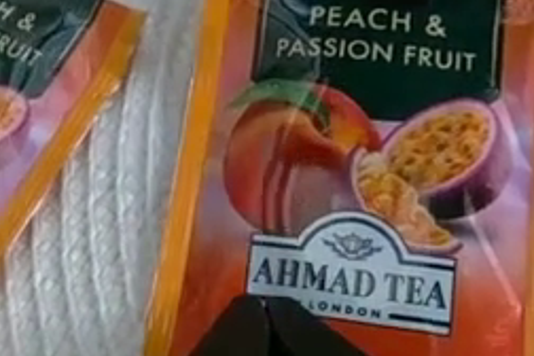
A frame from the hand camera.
Relative to the photo, should the logo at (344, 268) be pushed down or up so it arrives at the orange tea packet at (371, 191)?
up

width of the logo more than 30mm?
no

